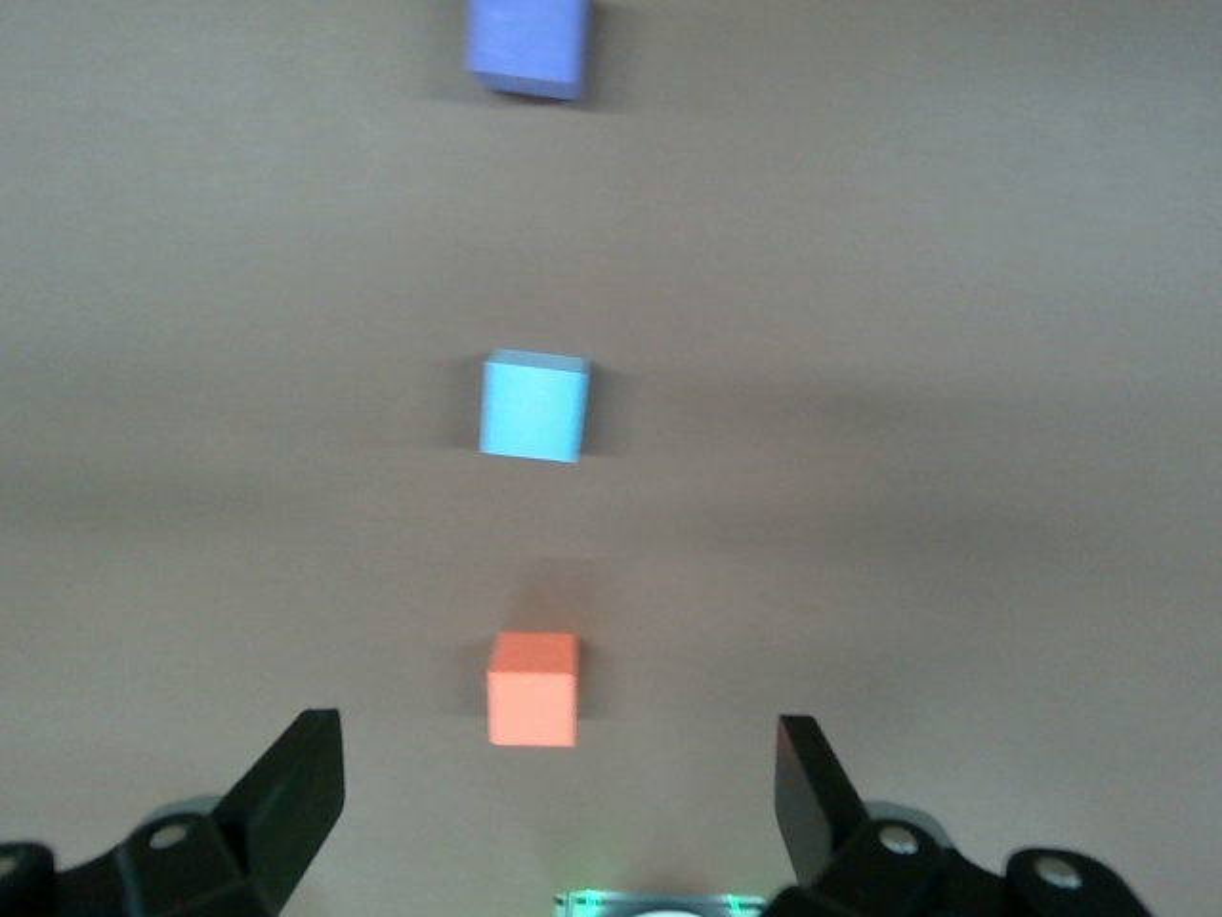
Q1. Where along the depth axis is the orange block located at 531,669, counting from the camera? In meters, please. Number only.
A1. 0.547

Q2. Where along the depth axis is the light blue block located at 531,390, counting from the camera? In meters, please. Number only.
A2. 0.478

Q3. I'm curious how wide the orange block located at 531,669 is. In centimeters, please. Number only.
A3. 6.5

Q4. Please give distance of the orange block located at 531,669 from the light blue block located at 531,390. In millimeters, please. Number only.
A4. 212

